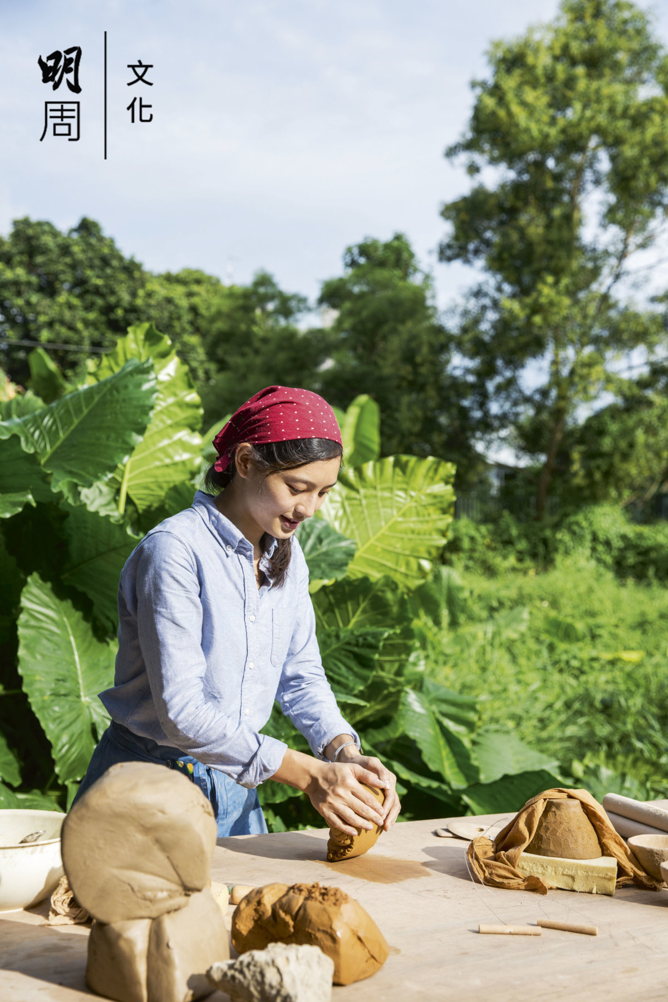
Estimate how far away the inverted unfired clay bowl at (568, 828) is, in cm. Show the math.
Opposite edges: (524, 851), (601, 851)
Physical span across the line of sight ~ 11.8 cm
Apparent span = 601 - 524 = 77 px
Focal length ~ 830 px
Distance from the camera = focal length * physical span / apparent span = 830 * 11.8 / 77 = 127.2 cm
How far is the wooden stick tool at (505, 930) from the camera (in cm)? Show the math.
Opposite edges: (477, 928), (541, 931)
Physical span across the line of sight ~ 8.3 cm
Apparent span = sqrt((541 - 477)**2 + (931 - 928)**2) = 64 px
Distance from the camera = focal length * physical span / apparent span = 830 * 8.3 / 64 = 107.6 cm
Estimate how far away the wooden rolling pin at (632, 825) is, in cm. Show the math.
Opposite edges: (606, 812), (667, 833)
Physical span across the line of sight ~ 11.5 cm
Apparent span = sqrt((667 - 606)**2 + (833 - 812)**2) = 65 px
Distance from the camera = focal length * physical span / apparent span = 830 * 11.5 / 65 = 146.8 cm
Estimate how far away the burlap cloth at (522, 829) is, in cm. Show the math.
Opposite edges: (468, 849), (662, 886)
Physical span across the line of sight ~ 30.5 cm
Apparent span = sqrt((662 - 468)**2 + (886 - 849)**2) = 197 px
Distance from the camera = focal length * physical span / apparent span = 830 * 30.5 / 197 = 128.5 cm
